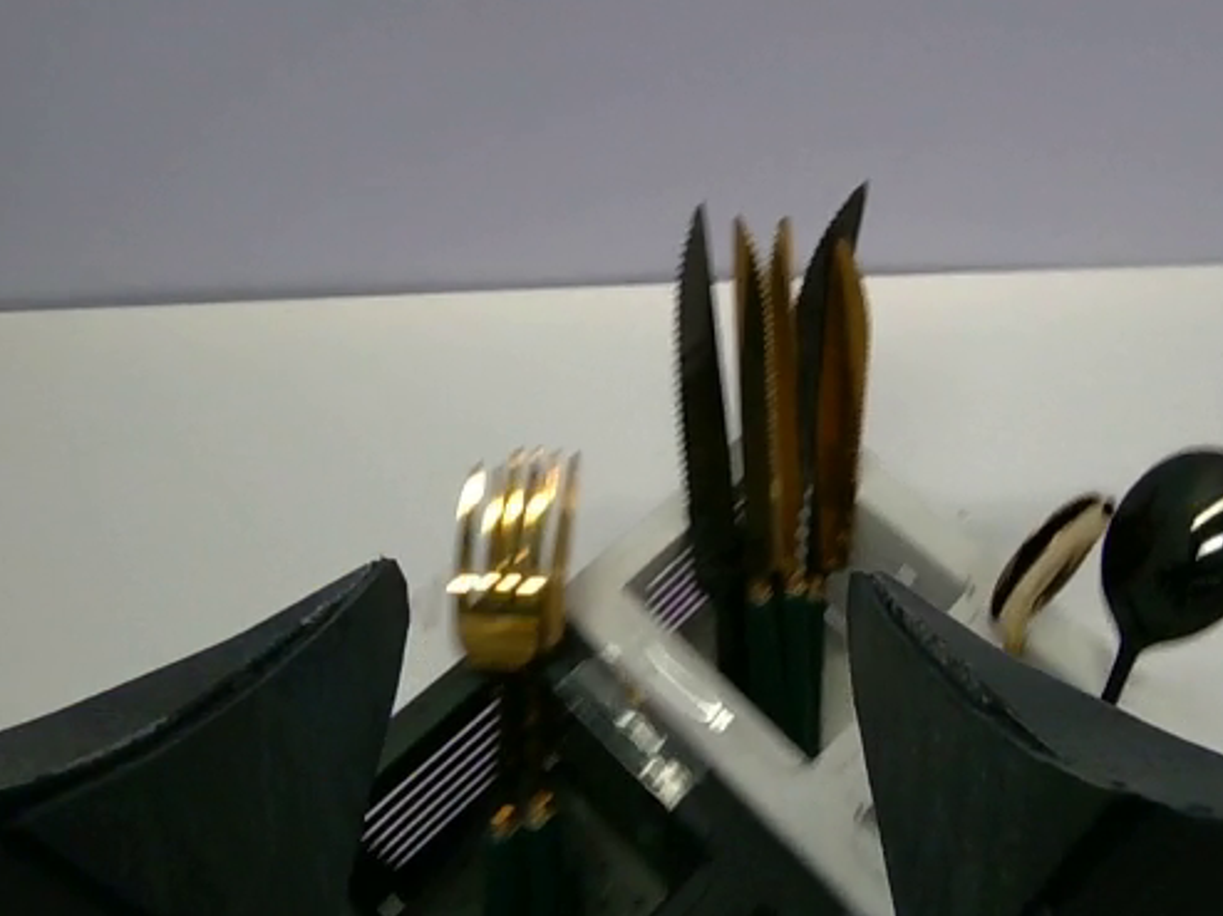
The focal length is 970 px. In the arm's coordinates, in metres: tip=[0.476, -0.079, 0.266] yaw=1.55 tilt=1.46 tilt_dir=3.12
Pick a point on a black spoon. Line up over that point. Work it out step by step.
Black spoon: at (1191, 537)
Where the gripper would land: (614, 879)
Gap right in the picture ≈ 0.145 m
Gap up in the picture ≈ 0.056 m
Picture right, in the arm's axes = (cos(yaw), sin(yaw)) = (cos(1.55), sin(1.55)) = (0.021, 1.000)
Picture up, in the arm's axes = (-sin(yaw), cos(yaw)) = (-1.000, 0.021)
Move = gap right * picture right + gap up * picture up = 0.145 * (0.021, 1.000) + 0.056 * (-1.000, 0.021) = (-0.053, 0.146) m
Goal = tip + move = (0.476, -0.079) + (-0.053, 0.146) = (0.423, 0.067) m
Length of the move = sqrt((-0.053)^2 + 0.146^2) = 0.155 m
Already lined up (within 0.02 m)? 0.155 >= 0.02, so no
